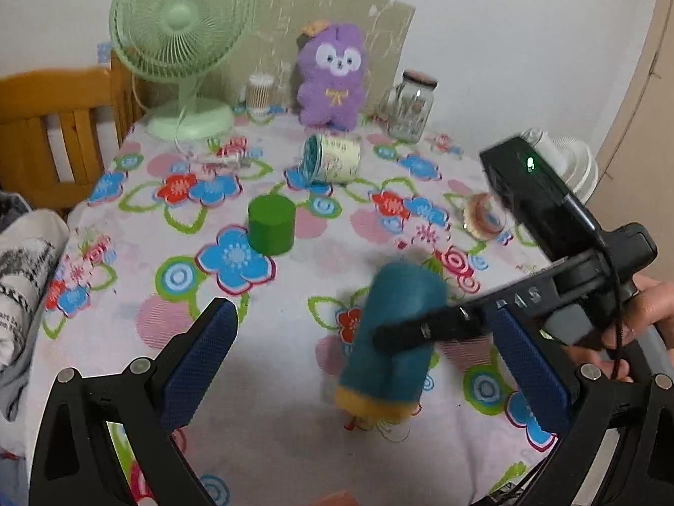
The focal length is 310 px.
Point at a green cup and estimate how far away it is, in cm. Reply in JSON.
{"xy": [271, 224], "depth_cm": 28.7}
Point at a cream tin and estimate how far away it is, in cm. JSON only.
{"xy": [333, 159], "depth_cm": 40.2}
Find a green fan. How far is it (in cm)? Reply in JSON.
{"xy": [182, 28], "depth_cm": 30.1}
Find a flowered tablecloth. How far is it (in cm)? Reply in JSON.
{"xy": [270, 370], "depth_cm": 21.8}
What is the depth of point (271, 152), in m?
0.476
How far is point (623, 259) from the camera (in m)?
0.117
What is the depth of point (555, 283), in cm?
12.4
